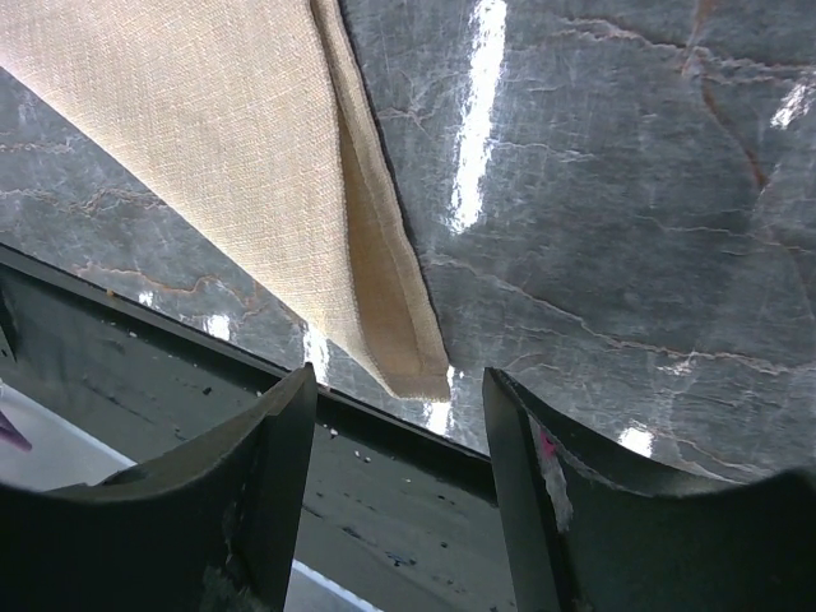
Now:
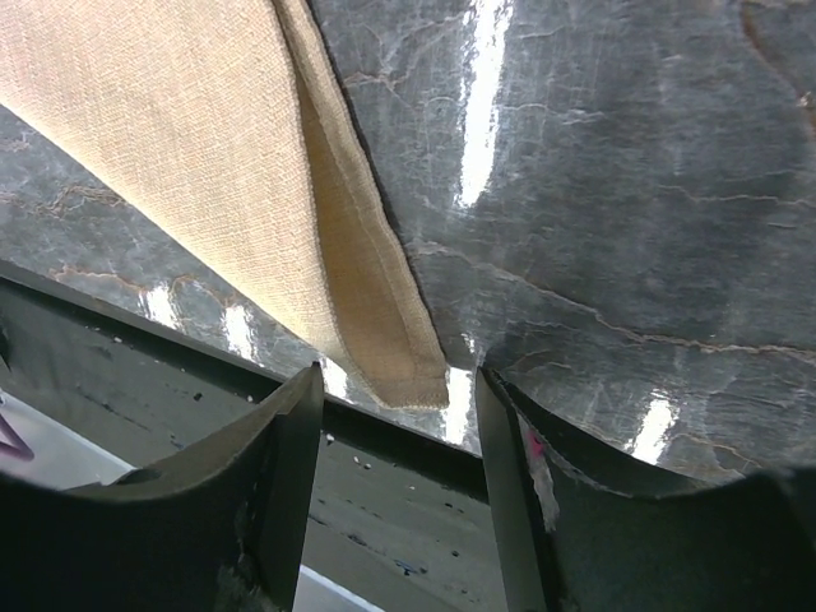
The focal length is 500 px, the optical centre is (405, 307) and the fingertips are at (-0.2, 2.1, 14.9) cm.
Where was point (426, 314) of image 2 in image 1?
[434, 318]
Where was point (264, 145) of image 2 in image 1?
[304, 163]
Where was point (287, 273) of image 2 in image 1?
[317, 274]
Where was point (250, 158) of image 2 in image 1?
[290, 173]
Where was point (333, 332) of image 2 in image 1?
[355, 327]
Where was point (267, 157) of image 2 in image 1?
[306, 173]
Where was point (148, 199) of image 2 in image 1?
[190, 204]
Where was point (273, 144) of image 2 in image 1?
[313, 163]
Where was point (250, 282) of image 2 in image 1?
[280, 281]
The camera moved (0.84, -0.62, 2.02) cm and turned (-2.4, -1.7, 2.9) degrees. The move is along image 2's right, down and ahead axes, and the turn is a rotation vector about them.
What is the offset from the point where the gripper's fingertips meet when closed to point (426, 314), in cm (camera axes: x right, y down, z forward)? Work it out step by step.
Match in image 1: (434, 318)
Lens distortion: small
Without the rotation = (434, 318) rotated by (2.4, 1.7, -2.9) degrees = (449, 295)
Disparity in x = 449 - 426 = 23 px
Pixels from centre = 449 - 405 = 44 px
Depth = (focal length × move right - pixels from centre × move ahead) / disparity = (500 × 0.84 - 44 × 2.02) / 23 = (420 - 88.88) / 23 = 331.12 / 23 = 14.4 cm
Right of the camera = (x - centre x) × depth / focal length = (426 - 405) × 14.4 / 500 = 0.6 cm
Down from the camera = (y - centre y) × depth / focal length = (314 - 307) × 14.4 / 500 = 0.2 cm
From the fingertips = (right, down, depth) - fingertips = (0.6, 0.2, 14.4) - (-0.2, 2.1, 14.9) = (0.8, -1.9, -0.5) cm
Between the fingers? maybe
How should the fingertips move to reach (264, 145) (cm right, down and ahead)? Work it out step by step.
Match in image 1: (304, 163)
Lens distortion: small
Without the rotation = (304, 163) rotated by (2.4, 1.7, -2.9) degrees = (310, 146)
Disparity in x = 310 - 264 = 46 px
Pixels from centre = 310 - 405 = -95 px
Depth = (focal length × move right - pixels from centre × move ahead) / disparity = (500 × 0.84 - (-95) × 2.02) / 46 = (420 - (-191.9)) / 46 = 611.9 / 46 = 13.3 cm
Right of the camera = (x - centre x) × depth / focal length = (264 - 405) × 13.3 / 500 = -3.8 cm
Down from the camera = (y - centre y) × depth / focal length = (145 - 307) × 13.3 / 500 = -4.3 cm
From the fingertips = (right, down, depth) - fingertips = (-3.8, -4.3, 13.3) - (-0.2, 2.1, 14.9) = (-3.6, -6.4, -1.6) cm
Between the fingers? no
